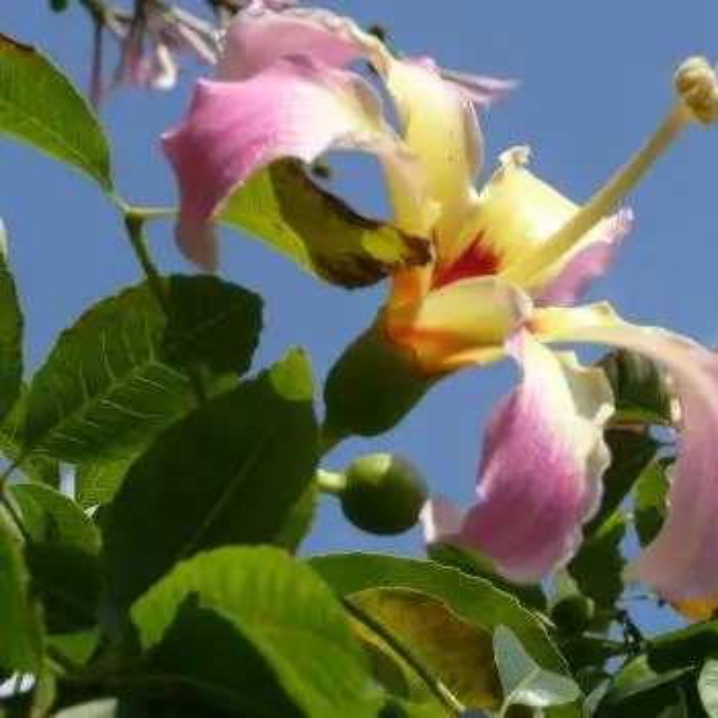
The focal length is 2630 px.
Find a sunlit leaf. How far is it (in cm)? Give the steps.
Location: (214, 479)
Opposite edges: (105, 579), (312, 390)
Apparent size = sqrt((312 - 105)^2 + (579 - 390)^2) = 280 px
True size ≈ 5.4 cm
Distance = focal length * true size / apparent size = 2630 * 5.4 / 280 = 50.7 cm
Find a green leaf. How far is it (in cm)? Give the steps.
Location: (444, 589)
Opposite edges: (312, 556), (565, 663)
Apparent size = sqrt((565 - 312)^2 + (663 - 556)^2) = 275 px
True size ≈ 6.3 cm
Distance = focal length * true size / apparent size = 2630 * 6.3 / 275 = 60.3 cm
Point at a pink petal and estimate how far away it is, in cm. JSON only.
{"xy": [700, 464], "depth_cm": 54.6}
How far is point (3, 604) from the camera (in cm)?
45.3
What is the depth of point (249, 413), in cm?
51.2
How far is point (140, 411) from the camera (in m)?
0.579
